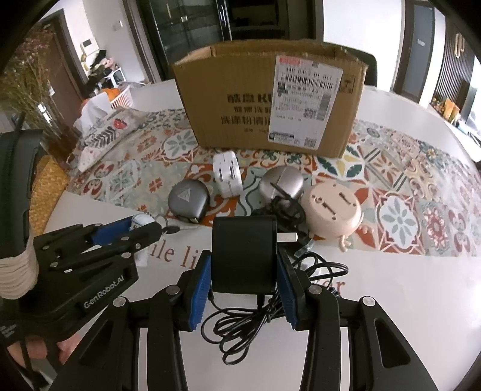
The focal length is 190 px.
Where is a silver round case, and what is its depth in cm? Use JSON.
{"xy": [281, 183], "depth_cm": 20.9}
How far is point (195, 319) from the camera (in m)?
0.068
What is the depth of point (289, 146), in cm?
26.0
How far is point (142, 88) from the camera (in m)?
0.636
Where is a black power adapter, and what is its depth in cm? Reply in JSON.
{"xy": [244, 256], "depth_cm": 11.2}
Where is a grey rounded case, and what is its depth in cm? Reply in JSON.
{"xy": [188, 198], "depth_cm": 21.5}
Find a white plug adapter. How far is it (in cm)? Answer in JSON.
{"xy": [227, 174], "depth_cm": 20.5}
